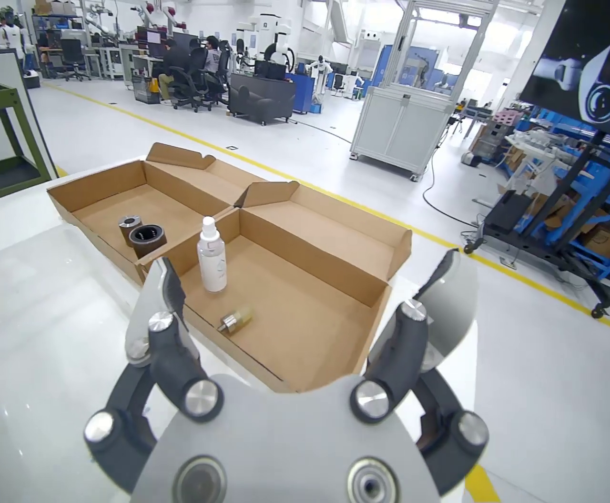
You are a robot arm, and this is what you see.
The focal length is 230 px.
[request] Tell me whether point (138, 111) is closer to the camera than point (493, 337). Return JSON.
[reply] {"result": false}
[request] I'm wondering how far point (493, 337) is from point (179, 129). I need it in cm. Return JSON.
[reply] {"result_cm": 363}
[request] Estimate depth: point (179, 129). I need it in cm. Return JSON.
[reply] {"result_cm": 289}
[request] Please tell me the depth of point (161, 82) as seen from the camera. I need it in cm. Return JSON.
[reply] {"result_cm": 363}
